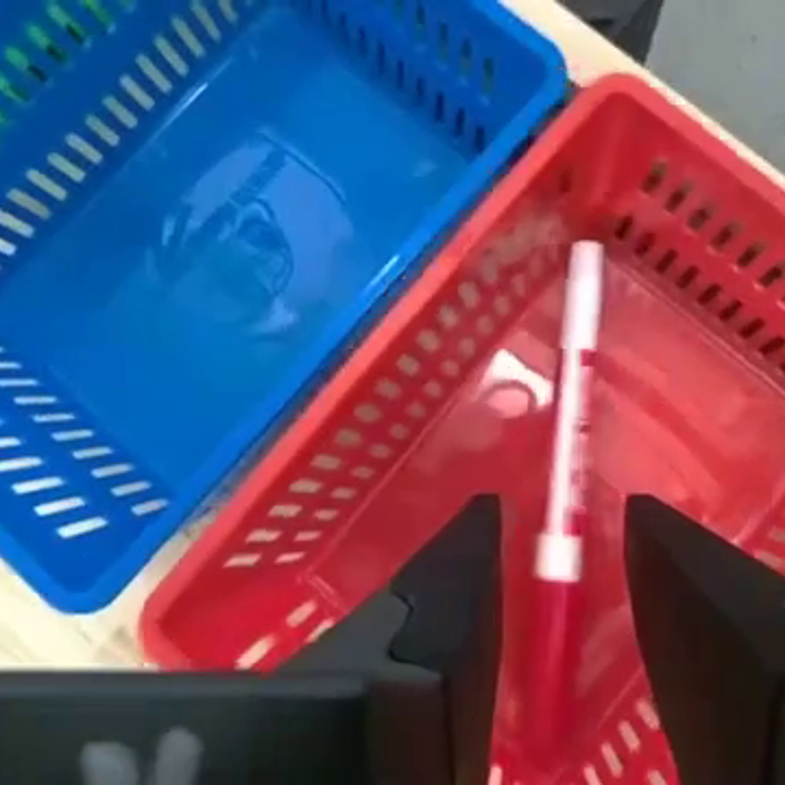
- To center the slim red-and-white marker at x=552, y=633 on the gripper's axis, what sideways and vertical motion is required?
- Right: 0.004m / down: 0.063m.
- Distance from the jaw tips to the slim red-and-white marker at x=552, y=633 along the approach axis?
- 0.051m.
